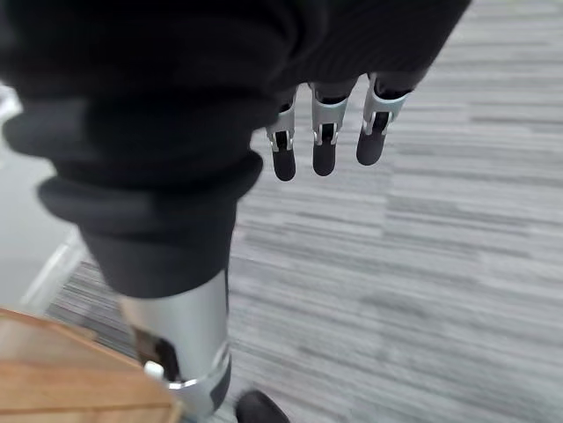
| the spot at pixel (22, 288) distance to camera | 0.83 metres |
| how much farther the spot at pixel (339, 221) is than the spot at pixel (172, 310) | 0.66 metres |
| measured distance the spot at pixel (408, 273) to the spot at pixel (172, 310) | 0.66 metres |
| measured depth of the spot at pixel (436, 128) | 0.80 metres |
